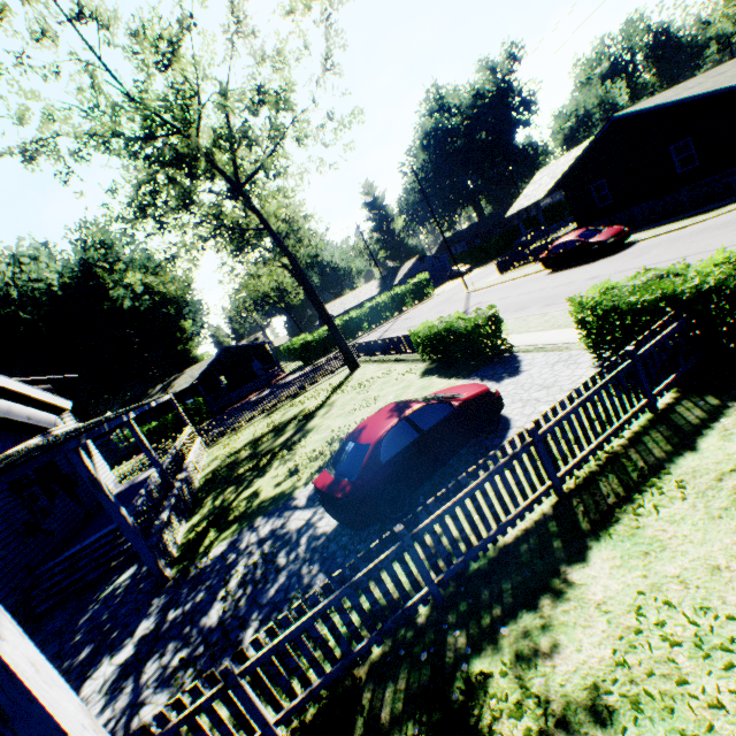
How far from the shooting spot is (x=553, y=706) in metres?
3.47

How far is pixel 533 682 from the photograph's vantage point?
3.69m

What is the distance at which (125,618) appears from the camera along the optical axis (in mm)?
8992

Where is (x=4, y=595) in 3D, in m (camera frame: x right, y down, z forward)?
(-11.07, 6.90, 11.19)

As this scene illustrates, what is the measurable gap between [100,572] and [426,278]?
44753 mm

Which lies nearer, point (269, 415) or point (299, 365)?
point (269, 415)

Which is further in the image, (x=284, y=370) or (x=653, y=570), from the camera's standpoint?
(x=284, y=370)

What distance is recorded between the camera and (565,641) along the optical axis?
12.9ft

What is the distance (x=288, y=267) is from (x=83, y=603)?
161 ft

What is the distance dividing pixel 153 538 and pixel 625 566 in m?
10.7

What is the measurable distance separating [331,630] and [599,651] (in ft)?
9.74

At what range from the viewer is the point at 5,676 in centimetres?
186

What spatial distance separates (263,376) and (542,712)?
157ft

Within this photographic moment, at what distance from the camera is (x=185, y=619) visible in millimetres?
7711

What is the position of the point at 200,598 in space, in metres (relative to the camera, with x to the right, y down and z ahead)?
(-3.71, 5.12, 8.16)

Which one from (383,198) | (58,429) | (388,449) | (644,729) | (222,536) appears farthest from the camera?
(383,198)

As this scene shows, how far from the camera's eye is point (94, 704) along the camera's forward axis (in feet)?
21.8

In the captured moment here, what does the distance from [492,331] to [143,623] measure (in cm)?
1252

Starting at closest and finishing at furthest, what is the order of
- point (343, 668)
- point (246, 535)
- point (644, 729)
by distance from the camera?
point (644, 729) → point (343, 668) → point (246, 535)

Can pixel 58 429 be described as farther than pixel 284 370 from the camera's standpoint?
No

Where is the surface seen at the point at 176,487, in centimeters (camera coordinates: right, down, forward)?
(-738, 459, 1419)

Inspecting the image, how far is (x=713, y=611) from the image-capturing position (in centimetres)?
354

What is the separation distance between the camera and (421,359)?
18.8 meters
